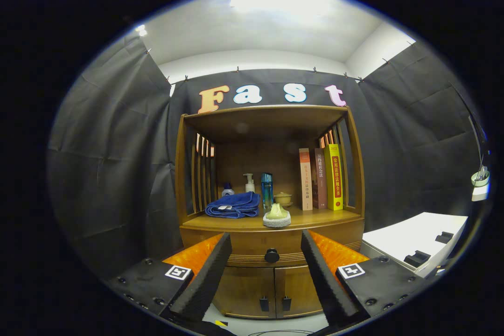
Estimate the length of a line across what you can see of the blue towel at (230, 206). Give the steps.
True span: about 20.6 cm
Edge pixels: (205, 209), (259, 203)
Span in pixels = sqrt((259 - 205)^2 + (209 - 203)^2) = 54 px
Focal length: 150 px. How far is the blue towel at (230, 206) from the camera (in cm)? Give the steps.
Depth = focal length * true span / span in pixels = 150 * 20.6 / 54 = 57.2 cm
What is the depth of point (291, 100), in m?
1.238
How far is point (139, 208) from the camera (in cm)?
73.2
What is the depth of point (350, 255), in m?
0.085
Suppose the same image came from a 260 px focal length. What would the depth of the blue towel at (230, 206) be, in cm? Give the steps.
Depth = focal length * true span / span in pixels = 260 * 20.6 / 54 = 99.2 cm
